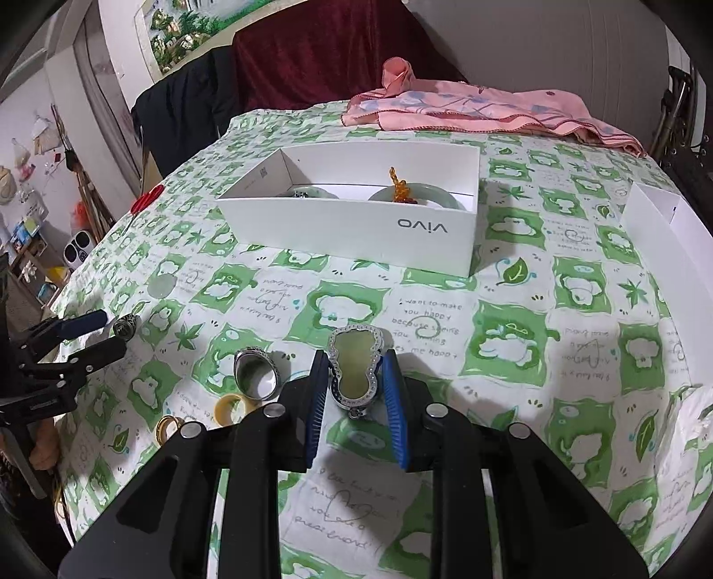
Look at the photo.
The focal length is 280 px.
what's the real distance the amber charm at column 396, row 182 to the pink cloth at column 468, row 109
[A] 11.1 cm
[B] 17.4 cm
[C] 27.1 cm
[C] 27.1 cm
farther from camera: the open white box at column 356, row 232 than the pink cloth at column 468, row 109?
[A] Yes
[B] No
[B] No
between the amber charm at column 396, row 182 and point column 362, row 78 which is further from camera
[A] point column 362, row 78
[B] the amber charm at column 396, row 182
[A] point column 362, row 78
